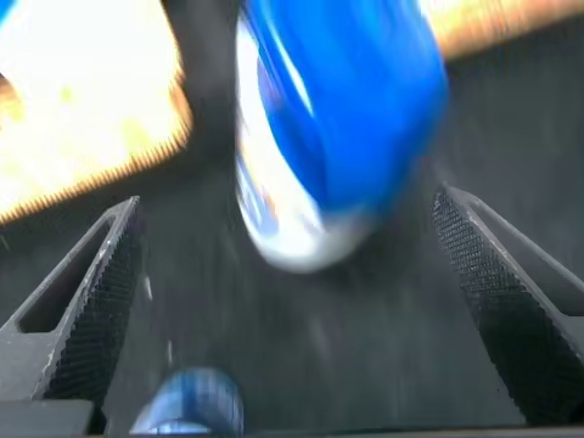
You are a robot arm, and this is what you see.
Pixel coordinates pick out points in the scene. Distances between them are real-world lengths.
What is the direct line distance between pixel 470,140 and pixel 385,147? Answer: 0.206 m.
camera-to-pixel 470,140 minus camera-to-pixel 567,410? Answer: 0.188 m.
Estimate how far pixel 535,104 lies from pixel 59,24 in the physical scene. Answer: 0.297 m.
Taking pixel 385,147 as the closer one, how much farther is pixel 167,276? Answer: 0.127 m.
Checking: how far is pixel 59,24 from my camera right now? Answer: 0.190 m.
Is pixel 370,122 more remote from the camera than pixel 535,104? Return a boolean. Answer: False
Checking: how far is pixel 370,122 from pixel 567,410? Answer: 0.066 m.
